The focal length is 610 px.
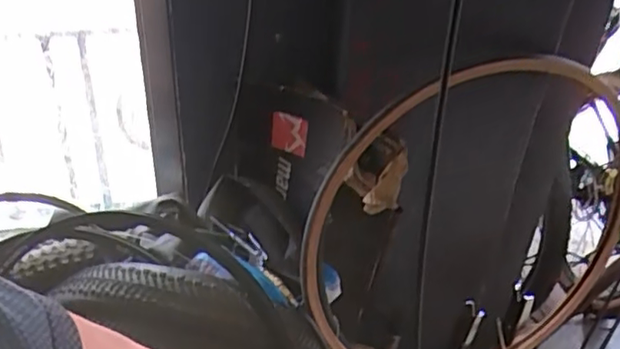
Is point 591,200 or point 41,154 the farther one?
point 591,200

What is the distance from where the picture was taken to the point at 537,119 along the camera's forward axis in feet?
3.735

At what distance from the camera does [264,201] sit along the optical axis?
111.5 centimetres

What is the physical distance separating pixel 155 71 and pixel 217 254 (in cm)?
35.6

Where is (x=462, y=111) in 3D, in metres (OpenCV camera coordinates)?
(0.253, -0.103, 1.078)

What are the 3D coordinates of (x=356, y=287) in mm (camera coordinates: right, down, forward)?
(87, 216, 1168)

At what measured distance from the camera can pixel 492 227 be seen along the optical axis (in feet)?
4.440

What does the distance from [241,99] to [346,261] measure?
0.353 metres

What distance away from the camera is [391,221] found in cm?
108.3

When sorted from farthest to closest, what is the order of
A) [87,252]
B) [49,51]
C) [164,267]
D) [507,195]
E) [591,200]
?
[591,200] > [507,195] > [49,51] > [87,252] > [164,267]

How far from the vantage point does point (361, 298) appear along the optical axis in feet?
3.905

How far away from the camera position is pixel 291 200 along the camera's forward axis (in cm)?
115.9

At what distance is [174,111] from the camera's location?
1156 millimetres

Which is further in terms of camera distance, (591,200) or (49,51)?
(591,200)

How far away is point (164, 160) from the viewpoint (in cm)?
123.4

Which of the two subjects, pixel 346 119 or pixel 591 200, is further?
pixel 591 200

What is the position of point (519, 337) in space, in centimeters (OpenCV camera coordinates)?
(41.4, 32.5, 125.4)

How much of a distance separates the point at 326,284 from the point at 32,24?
2.412 ft

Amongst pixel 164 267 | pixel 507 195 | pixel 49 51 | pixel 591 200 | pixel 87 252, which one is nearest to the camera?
pixel 164 267

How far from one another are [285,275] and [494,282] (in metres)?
0.618

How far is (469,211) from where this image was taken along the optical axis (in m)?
1.321

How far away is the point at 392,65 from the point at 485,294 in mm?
618

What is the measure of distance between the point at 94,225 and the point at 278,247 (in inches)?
12.82
